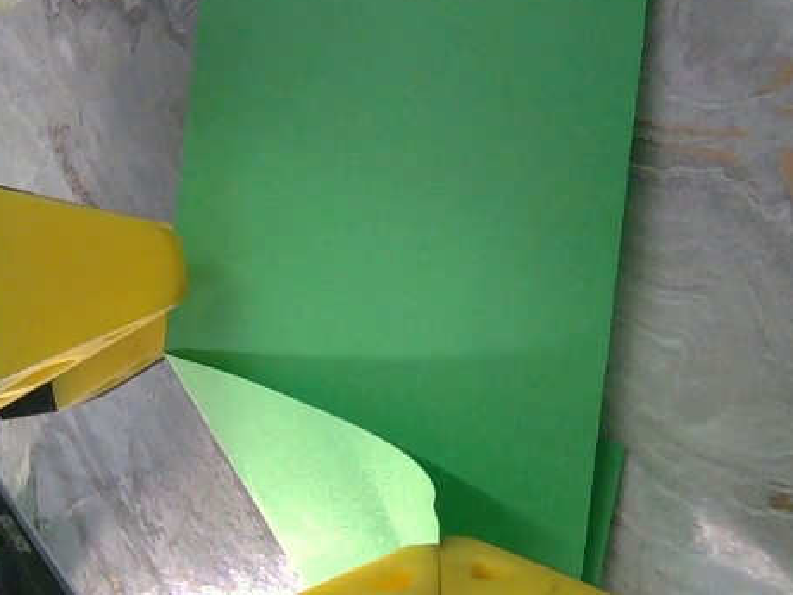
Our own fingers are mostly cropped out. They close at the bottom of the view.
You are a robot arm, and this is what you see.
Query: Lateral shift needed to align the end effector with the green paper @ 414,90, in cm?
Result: left by 0.4
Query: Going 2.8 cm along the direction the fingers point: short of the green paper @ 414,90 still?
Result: yep
